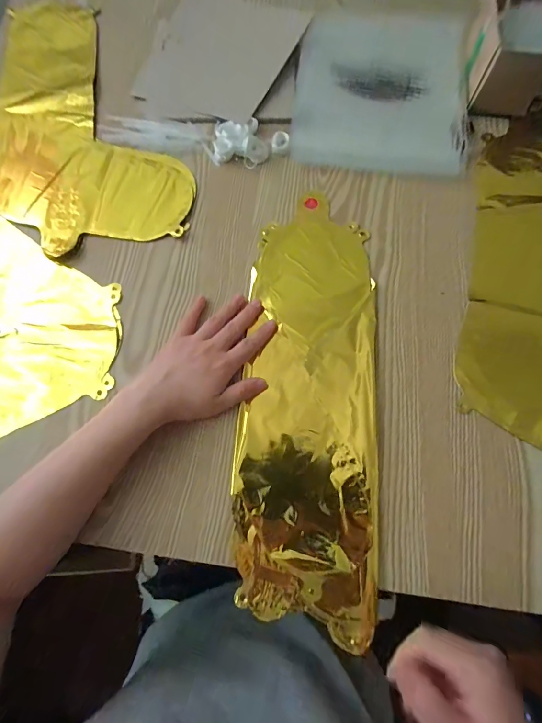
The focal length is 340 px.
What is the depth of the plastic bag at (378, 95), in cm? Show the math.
Edge pixels: (294, 96), (465, 96)
Actual span ≈ 21.3 cm
Span in pixels = 465 − 294 = 171 px
Distance = focal length × actual span / span in pixels = 340 × 21.3 / 171 = 42.4 cm
